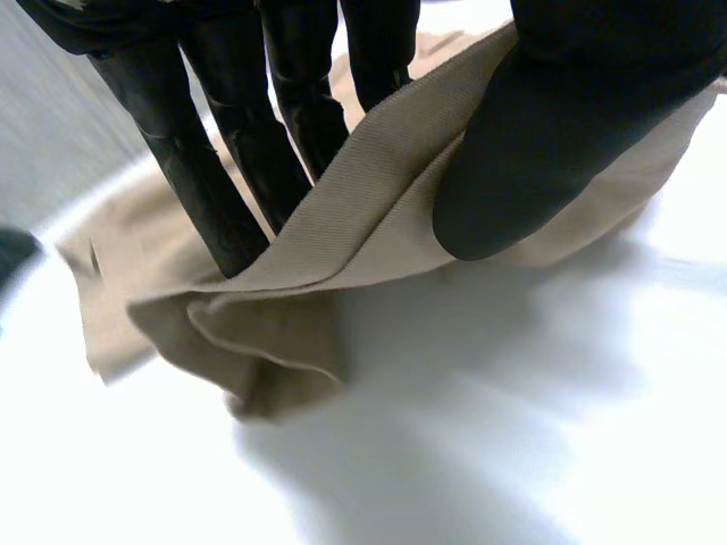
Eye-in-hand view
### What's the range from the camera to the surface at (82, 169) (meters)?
0.684 meters.

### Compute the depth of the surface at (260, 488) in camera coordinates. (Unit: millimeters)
240 millimeters.

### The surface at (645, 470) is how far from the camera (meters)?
0.184 meters.

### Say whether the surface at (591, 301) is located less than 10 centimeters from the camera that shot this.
No.

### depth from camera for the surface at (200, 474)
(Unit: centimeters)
26.0 centimeters.

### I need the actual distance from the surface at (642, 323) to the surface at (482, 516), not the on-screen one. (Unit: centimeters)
12.3 centimeters.

